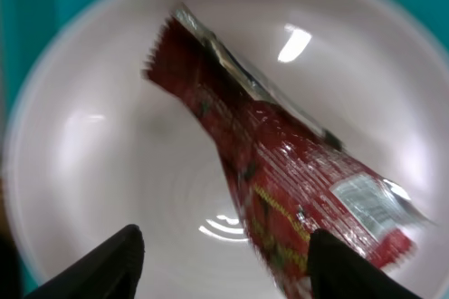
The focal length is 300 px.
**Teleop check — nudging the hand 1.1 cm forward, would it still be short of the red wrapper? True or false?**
true

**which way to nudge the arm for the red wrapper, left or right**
right

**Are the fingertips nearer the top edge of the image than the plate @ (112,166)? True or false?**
false

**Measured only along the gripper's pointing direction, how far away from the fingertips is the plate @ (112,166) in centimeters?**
3.9 cm

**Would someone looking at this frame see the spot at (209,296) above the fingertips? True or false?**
false

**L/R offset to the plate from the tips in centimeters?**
left 5.0 cm

